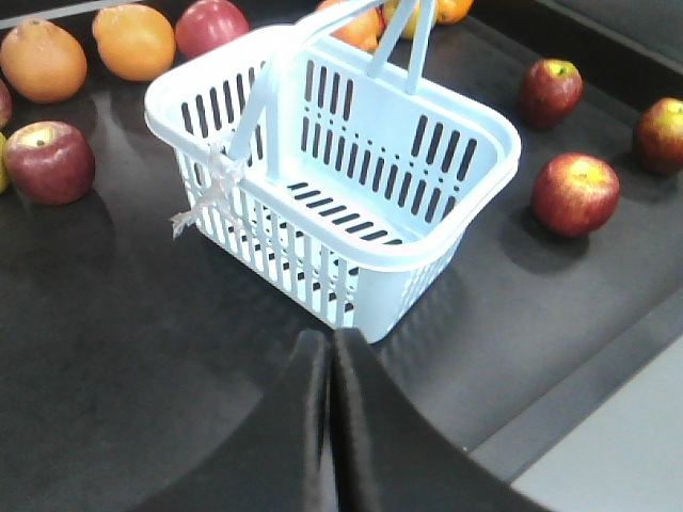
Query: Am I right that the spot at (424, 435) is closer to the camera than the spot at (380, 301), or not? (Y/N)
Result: Y
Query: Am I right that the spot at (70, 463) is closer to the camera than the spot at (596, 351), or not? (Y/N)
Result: Y
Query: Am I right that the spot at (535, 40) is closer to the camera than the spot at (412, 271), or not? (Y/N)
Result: N
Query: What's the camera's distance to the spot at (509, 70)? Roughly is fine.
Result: 30 inches
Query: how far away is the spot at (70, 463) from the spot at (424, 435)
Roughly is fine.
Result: 15 inches
